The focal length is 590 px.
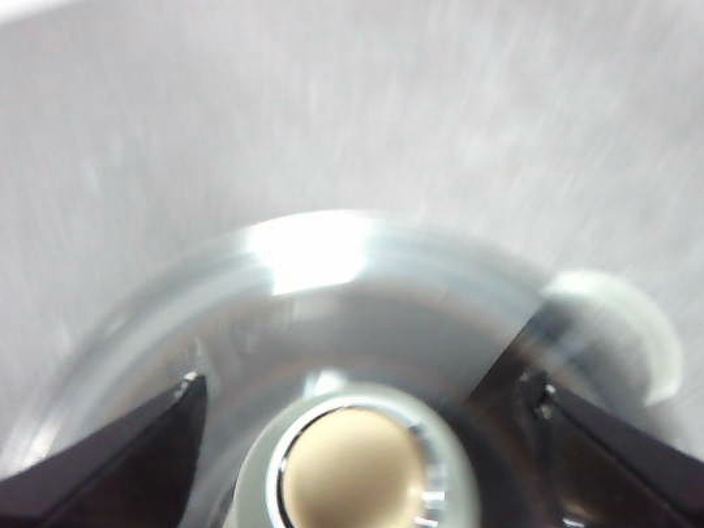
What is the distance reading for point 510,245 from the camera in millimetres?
432

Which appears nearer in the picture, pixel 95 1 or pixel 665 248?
pixel 665 248

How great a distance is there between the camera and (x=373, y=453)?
166mm

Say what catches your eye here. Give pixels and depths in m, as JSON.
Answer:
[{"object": "knob", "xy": [355, 481], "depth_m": 0.162}]

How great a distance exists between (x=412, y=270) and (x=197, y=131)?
291mm

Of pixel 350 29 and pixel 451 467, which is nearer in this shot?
pixel 451 467

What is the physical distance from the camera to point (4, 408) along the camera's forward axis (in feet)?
1.206

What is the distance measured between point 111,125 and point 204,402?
43.4cm

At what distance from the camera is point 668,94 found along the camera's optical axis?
0.514 m

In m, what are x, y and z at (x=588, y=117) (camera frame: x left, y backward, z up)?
(-0.200, -0.501, 0.124)

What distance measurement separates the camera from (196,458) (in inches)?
4.73

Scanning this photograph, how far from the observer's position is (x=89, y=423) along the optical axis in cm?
23.5

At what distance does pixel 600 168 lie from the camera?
469 millimetres

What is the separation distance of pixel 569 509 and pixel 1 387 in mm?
373

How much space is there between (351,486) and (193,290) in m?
0.126

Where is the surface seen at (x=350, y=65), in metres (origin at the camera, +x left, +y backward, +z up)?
(0.002, -0.538, 0.179)

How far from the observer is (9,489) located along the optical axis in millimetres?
83

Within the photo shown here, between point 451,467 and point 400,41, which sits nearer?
point 451,467
